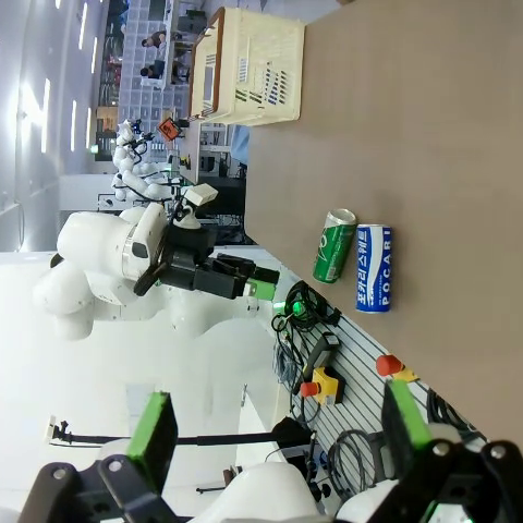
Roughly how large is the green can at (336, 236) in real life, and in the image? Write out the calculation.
Real size ≈ 14.1 cm
Edge pixels: (324, 282), (344, 209)
Size in pixels = sqrt((344 - 324)^2 + (282 - 209)^2) = 76 px
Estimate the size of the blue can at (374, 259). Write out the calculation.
Real size ≈ 13.1 cm
Edge pixels: (374, 224), (374, 313)
Size in pixels = 313 - 224 = 89 px
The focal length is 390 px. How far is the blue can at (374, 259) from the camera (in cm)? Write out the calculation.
Depth = focal length * real size / size in pixels = 390 * 13.1 / 89 = 57.4 cm
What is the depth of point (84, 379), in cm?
195.4
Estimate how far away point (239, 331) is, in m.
2.108
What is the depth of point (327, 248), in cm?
69.3
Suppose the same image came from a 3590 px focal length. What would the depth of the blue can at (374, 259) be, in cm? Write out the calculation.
Depth = focal length * real size / size in pixels = 3590 * 13.1 / 89 = 528.4 cm
